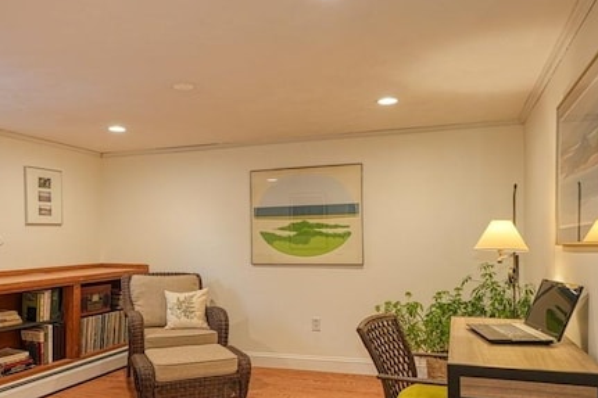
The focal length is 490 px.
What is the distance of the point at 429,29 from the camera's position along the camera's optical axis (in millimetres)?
2316

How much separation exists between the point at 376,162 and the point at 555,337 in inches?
99.3

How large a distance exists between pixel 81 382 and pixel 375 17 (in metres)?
3.74

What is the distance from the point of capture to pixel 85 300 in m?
4.29

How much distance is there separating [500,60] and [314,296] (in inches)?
103

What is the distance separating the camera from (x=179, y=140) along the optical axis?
4.66m

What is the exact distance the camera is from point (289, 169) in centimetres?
466

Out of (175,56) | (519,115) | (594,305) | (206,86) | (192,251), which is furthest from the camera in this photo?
(192,251)

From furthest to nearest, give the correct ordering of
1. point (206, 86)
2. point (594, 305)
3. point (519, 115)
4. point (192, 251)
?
point (192, 251)
point (519, 115)
point (206, 86)
point (594, 305)

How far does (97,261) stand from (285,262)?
216 centimetres

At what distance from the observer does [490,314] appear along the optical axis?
131 inches

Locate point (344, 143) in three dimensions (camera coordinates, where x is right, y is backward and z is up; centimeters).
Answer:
(41, -453, 50)

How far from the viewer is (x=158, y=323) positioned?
4141 millimetres

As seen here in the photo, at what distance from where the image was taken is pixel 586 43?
84.0 inches

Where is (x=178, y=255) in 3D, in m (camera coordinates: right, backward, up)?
(-1.26, -4.97, -0.59)

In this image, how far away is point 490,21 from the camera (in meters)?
2.25

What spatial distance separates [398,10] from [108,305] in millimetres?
3815

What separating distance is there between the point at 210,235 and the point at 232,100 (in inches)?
74.7

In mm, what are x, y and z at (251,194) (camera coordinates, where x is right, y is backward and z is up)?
(-468, -4757, 35)

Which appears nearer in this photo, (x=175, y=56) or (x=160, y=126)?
(x=175, y=56)

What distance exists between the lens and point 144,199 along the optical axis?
5.12 meters

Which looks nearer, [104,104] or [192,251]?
[104,104]

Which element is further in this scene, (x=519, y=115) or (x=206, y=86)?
(x=519, y=115)
